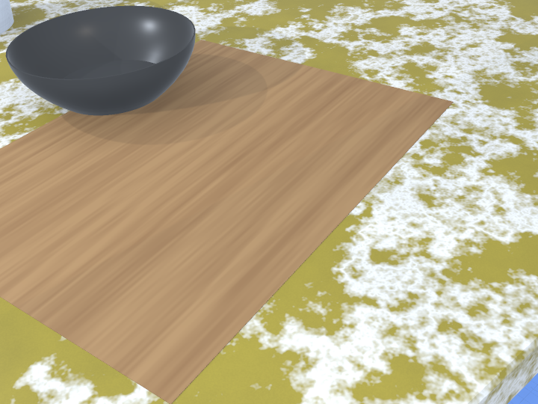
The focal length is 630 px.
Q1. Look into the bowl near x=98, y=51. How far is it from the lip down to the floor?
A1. Approximately 3.4 cm

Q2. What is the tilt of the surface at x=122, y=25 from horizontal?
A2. Approximately 63°

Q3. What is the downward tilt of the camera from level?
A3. Approximately 37°

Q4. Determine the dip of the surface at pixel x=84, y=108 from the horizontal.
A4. Approximately 48°

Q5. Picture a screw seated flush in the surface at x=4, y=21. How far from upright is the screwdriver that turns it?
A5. Approximately 86°

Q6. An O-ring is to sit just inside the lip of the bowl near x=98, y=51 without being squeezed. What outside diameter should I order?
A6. Approximately 12.5 cm

